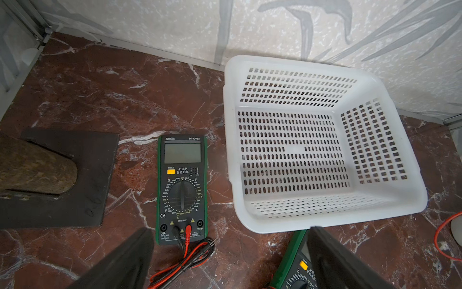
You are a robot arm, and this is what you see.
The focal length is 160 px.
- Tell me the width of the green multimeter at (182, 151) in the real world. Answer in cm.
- 7.9 centimeters
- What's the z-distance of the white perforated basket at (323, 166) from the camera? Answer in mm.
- 368 millimeters
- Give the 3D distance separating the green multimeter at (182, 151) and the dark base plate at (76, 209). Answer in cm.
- 17.8 centimeters
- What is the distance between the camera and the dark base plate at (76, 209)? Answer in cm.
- 25.1 centimeters
